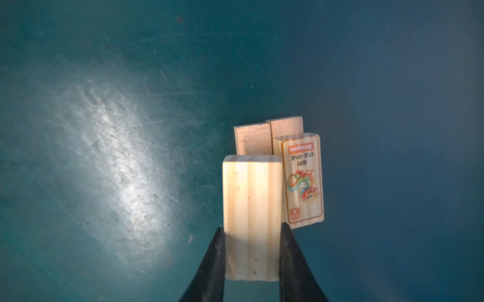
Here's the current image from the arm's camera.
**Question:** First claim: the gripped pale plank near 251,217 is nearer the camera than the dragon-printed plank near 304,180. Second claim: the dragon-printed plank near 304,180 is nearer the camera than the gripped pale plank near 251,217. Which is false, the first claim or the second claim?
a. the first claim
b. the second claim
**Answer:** b

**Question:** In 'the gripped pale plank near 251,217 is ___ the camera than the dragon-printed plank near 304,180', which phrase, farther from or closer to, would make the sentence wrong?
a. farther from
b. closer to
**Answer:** a

